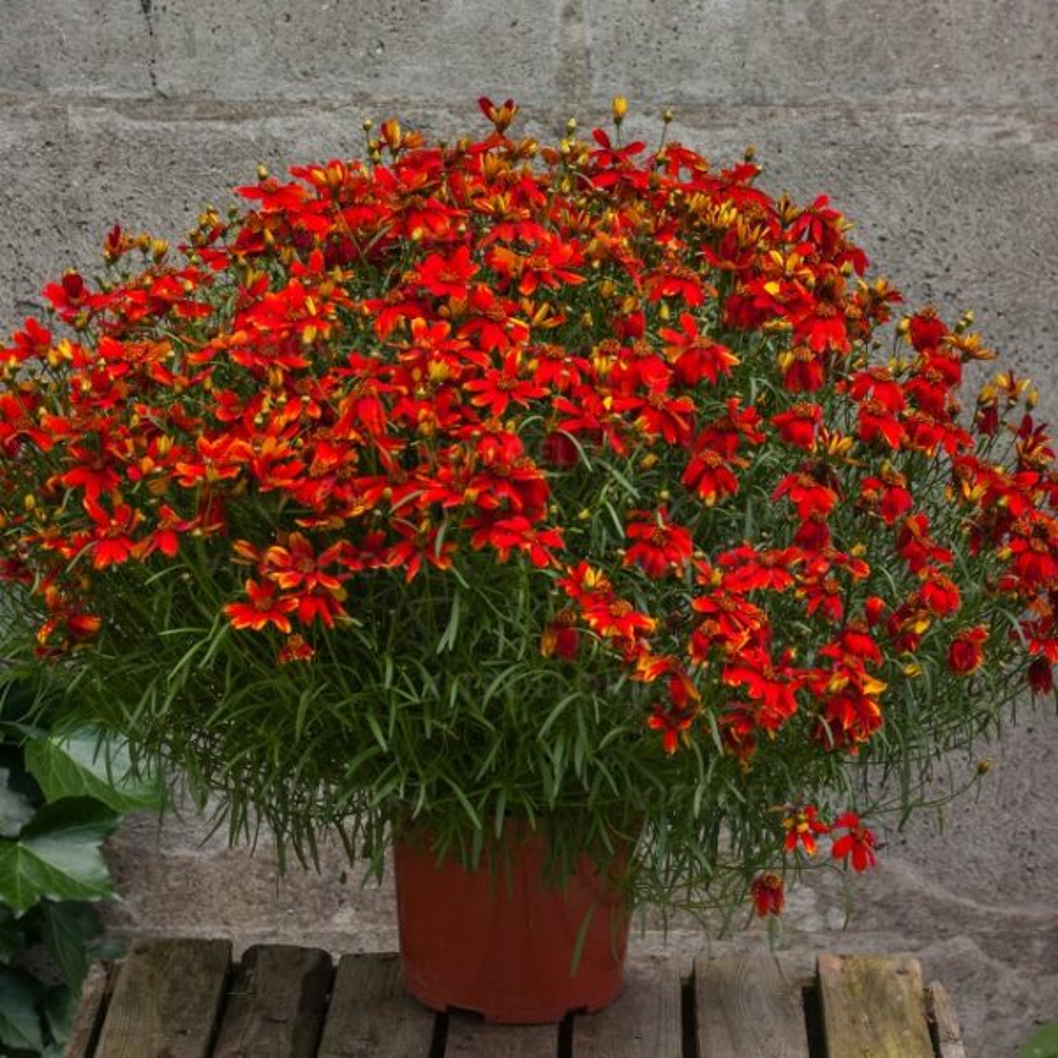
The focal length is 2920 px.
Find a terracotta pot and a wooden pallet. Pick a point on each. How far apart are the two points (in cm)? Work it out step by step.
Terracotta pot: at (508, 935), depth: about 185.0 cm
Wooden pallet: at (397, 1025), depth: about 190.4 cm
Gap in the image plane: about 9.8 cm
Depth gap = 190.4 - 185.0 = 5.4 cm
Total distance = sqrt(gap in the image plane^2 + depth gap^2) = sqrt(9.8^2 + 5.4^2) = 11.2 cm
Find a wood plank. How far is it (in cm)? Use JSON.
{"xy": [166, 1000], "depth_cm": 193.4}
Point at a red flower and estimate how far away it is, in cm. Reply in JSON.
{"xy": [695, 353], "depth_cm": 168.0}
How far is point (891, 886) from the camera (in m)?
2.495
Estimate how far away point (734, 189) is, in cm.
185.4
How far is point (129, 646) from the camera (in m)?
1.765
